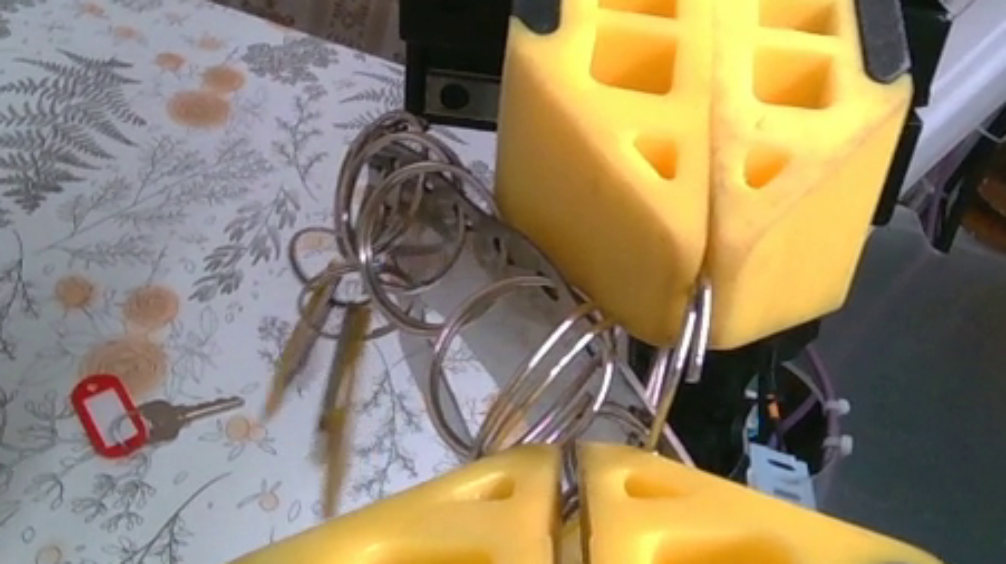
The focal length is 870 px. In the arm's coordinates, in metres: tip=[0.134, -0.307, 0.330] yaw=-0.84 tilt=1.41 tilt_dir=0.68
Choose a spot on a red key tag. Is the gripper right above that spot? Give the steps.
Red key tag: at (114, 413)
Where the gripper would land: below the image
Error right in the image ≈ -0.128 m
Error up in the image ≈ 0.206 m
Image right, in the arm's axes = (cos(yaw), sin(yaw)) = (cos(-0.84), sin(-0.84)) = (0.667, -0.745)
Image up, in the arm's axes = (-sin(yaw), cos(yaw)) = (0.745, 0.667)
Move = error right · image right + error up · image up = -0.128 · (0.667, -0.745) + 0.206 · (0.745, 0.667) = (0.068, 0.233) m
Goal = tip + move = (0.134, -0.307) + (0.068, 0.233) = (0.202, -0.074) m
Distance to move = √(0.068² + 0.233²) = 0.243 m
Lined up (within 0.02 m)? 0.243 ≥ 0.02, so no
